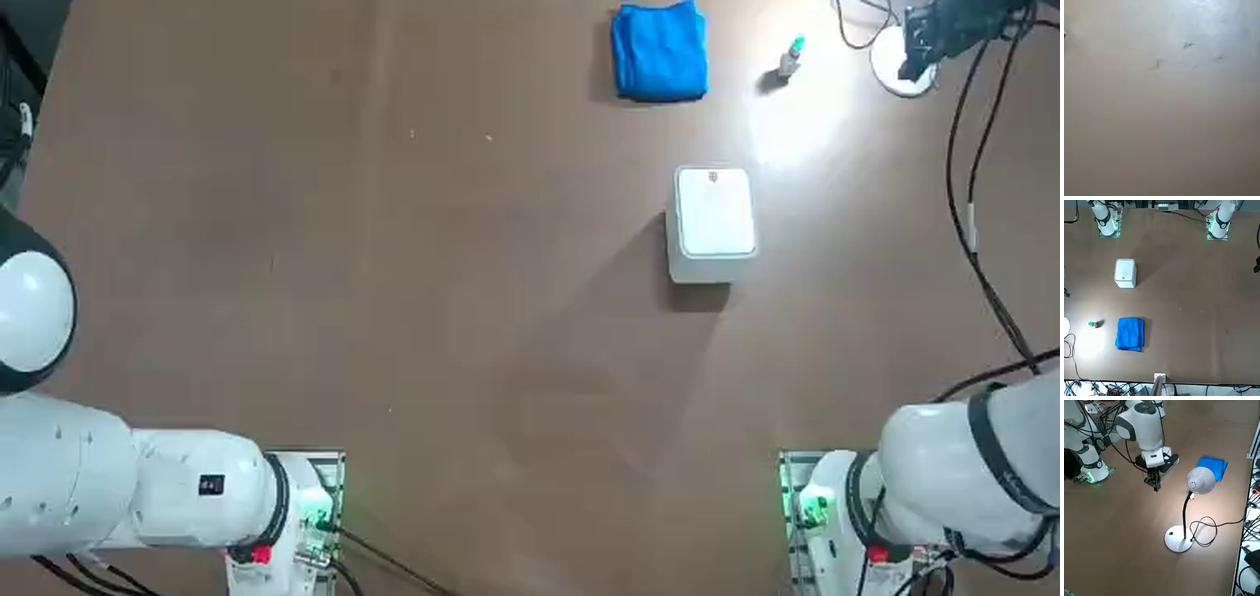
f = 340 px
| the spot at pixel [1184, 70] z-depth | 32.7 cm |
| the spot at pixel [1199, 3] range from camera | 31.9 cm |
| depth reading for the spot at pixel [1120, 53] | 33.9 cm |
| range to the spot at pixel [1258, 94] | 31.3 cm |
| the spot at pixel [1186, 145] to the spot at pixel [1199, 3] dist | 13.4 cm |
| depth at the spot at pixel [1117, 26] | 33.7 cm |
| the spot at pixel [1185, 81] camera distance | 32.7 cm |
